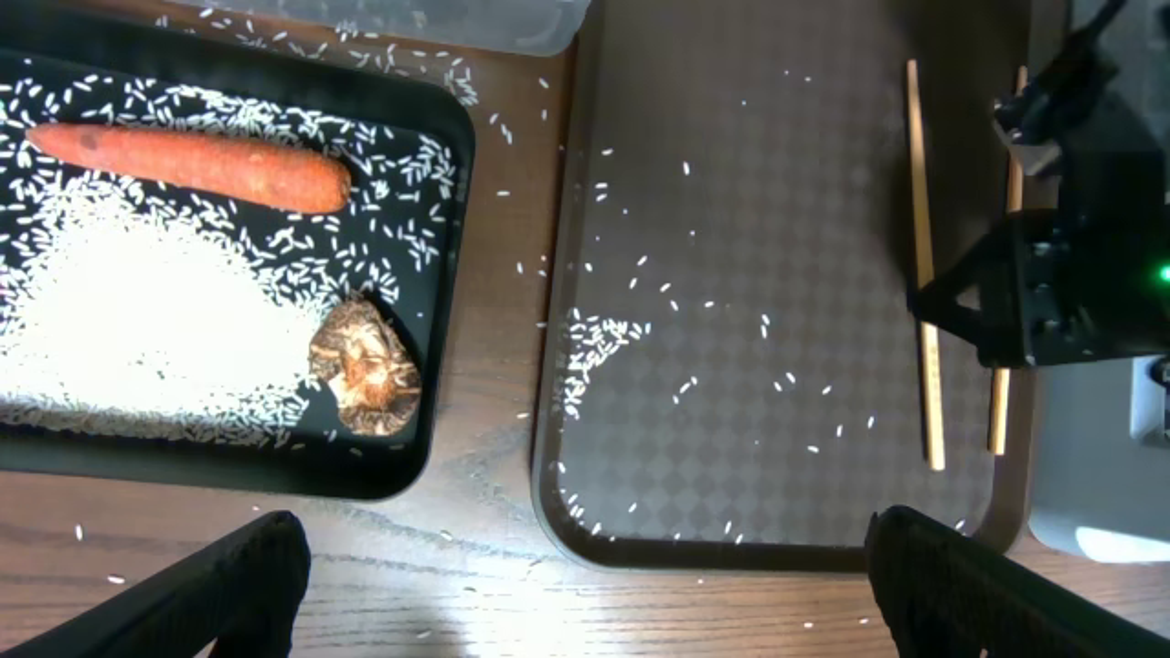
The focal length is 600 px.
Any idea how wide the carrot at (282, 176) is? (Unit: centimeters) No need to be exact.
~2 centimeters

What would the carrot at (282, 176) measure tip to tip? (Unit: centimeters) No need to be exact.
~14 centimeters

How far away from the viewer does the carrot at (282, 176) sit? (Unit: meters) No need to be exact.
~0.26 meters

